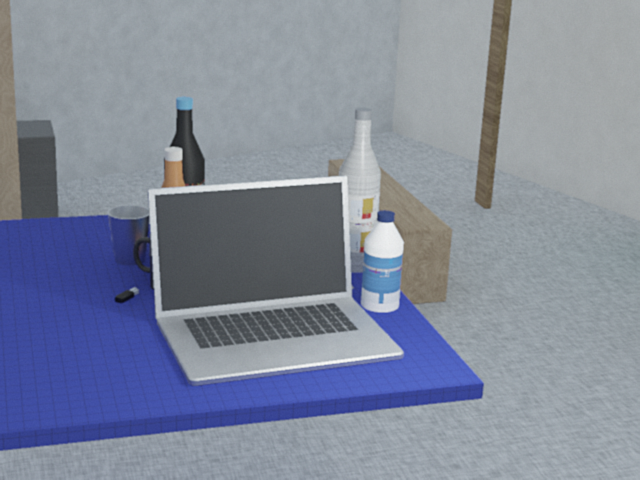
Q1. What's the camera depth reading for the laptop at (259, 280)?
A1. Around 1.86 meters

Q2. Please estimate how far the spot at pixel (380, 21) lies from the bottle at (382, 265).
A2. Around 4.07 meters

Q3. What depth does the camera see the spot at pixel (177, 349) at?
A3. Around 1.70 meters

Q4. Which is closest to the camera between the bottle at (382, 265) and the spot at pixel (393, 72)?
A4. The bottle at (382, 265)

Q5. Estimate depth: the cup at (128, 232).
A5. Around 2.01 meters

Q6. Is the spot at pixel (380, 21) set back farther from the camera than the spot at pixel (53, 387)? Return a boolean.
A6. True

